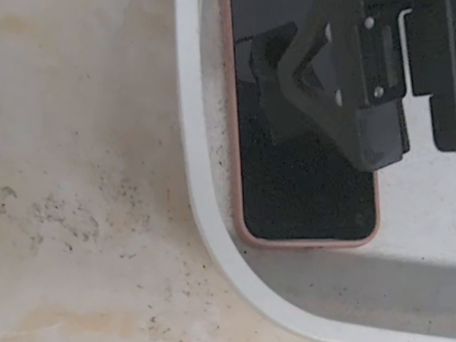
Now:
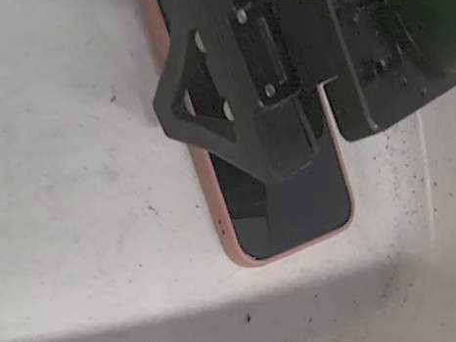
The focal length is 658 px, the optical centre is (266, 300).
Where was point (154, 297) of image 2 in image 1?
out of view
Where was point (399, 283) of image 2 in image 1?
out of view
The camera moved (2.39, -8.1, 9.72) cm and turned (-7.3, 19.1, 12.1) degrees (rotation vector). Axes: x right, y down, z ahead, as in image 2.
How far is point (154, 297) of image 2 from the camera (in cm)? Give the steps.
In image 1: out of view, so can't triangulate
Depth ≈ 26.2 cm
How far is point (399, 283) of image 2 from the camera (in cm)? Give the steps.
In image 1: out of view, so can't triangulate
Depth ≈ 33.7 cm
